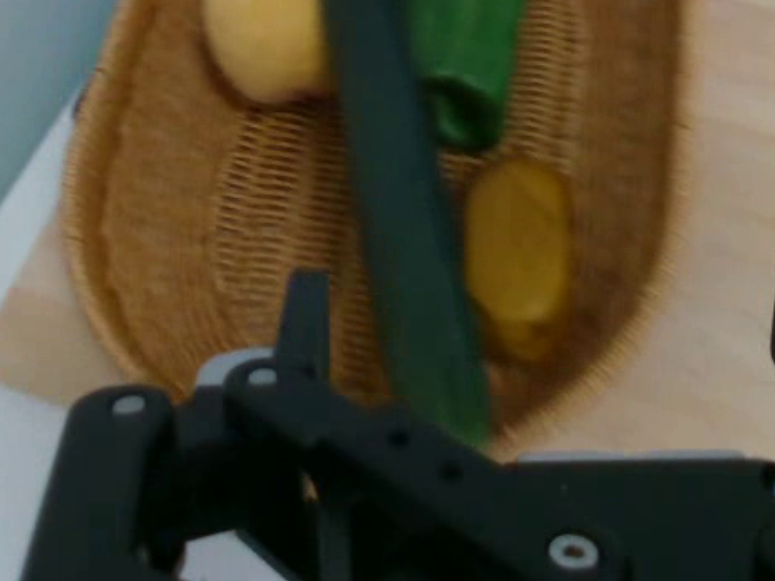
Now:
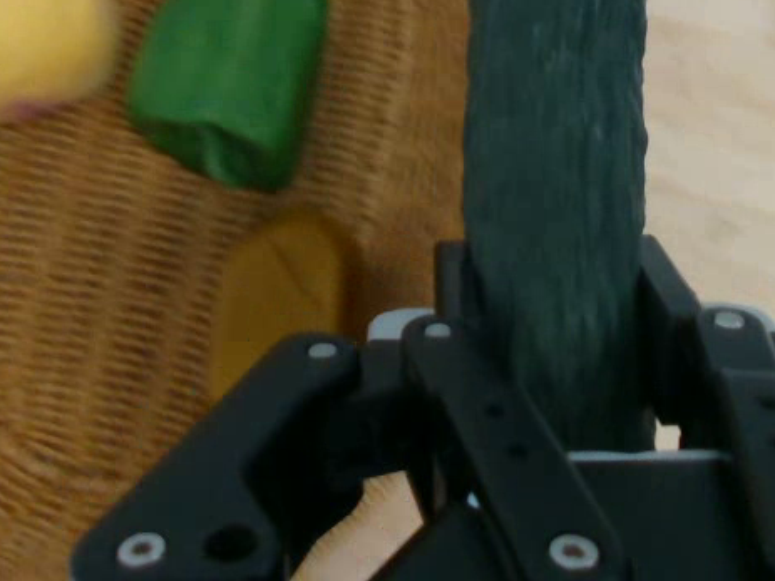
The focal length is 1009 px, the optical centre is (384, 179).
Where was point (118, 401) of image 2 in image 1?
[365, 323]
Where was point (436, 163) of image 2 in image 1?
[618, 126]
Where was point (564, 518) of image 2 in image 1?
on the gripper
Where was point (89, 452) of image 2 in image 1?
[346, 364]
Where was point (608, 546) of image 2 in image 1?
on the gripper
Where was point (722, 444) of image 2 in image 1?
on the gripper
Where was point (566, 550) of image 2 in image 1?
on the gripper
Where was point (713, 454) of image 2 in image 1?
on the gripper
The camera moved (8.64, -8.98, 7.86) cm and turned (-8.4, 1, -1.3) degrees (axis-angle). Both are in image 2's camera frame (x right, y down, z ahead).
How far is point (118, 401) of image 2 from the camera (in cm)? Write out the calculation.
Match in image 1: (365, 323)
Lens distortion: small
Without the rotation = (365, 323) rotated by (8.4, -1, 1.3) degrees = (346, 173)
Parallax in x = 346 - 118 = 228 px
Pixels from centre = 346 - 384 = -38 px
Depth = (focal length × move right - pixels from centre × move ahead) / parallax = (1009 × 8.64 - (-38) × 7.86) / 228 = (8717.76 - (-298.68)) / 228 = 9016.44 / 228 = 39.5 cm
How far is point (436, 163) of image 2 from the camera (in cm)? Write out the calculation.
Match in image 1: (618, 126)
Lens distortion: small
Without the rotation = (618, 126) rotated by (8.4, -1, 1.3) degrees = (606, -19)
Parallax in y = -19 - 163 = -182 px
Pixels from centre = -19 - 179 = -198 px
Depth = (focal length × move down - pixels from centre × move ahead) / parallax = (1009 × (-8.98) - (-198) × 7.86) / (-182) = (-9060.82 - (-1556.28)) / (-182) = -7504.54 / (-182) = 41.2 cm
